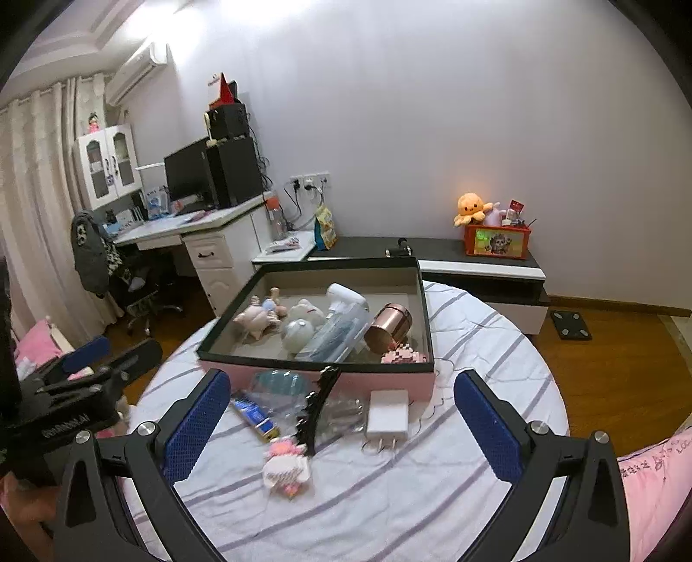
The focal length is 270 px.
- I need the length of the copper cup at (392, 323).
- It's about 6.7 centimetres long.
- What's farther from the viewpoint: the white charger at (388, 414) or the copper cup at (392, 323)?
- I think the copper cup.
